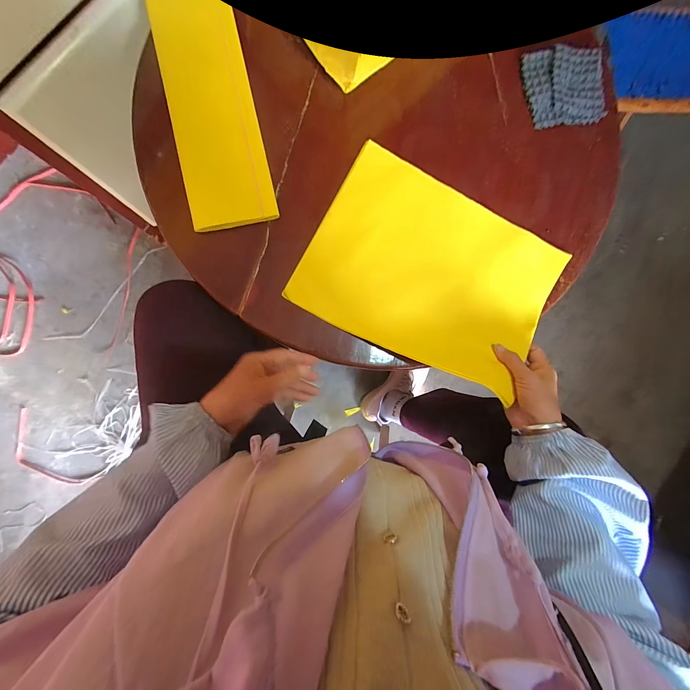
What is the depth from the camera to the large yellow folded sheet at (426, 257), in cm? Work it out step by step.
Opposite edges: (322, 219), (534, 336)
Physical span across the line of sight ≈ 35.1 cm
Span in pixels = √((534 − 322)² + (336 − 219)²) = 242 px
Focal length ≈ 290 px
Depth = focal length × physical span ÷ span in pixels = 290 × 35.1 ÷ 242 = 42.1 cm
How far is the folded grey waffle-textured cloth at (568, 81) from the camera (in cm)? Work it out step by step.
Opposite edges: (522, 87), (605, 87)
Physical span across the line of sight ≈ 13.1 cm
Span in pixels = 605 − 522 = 83 px
Depth = focal length × physical span ÷ span in pixels = 290 × 13.1 ÷ 83 = 45.8 cm
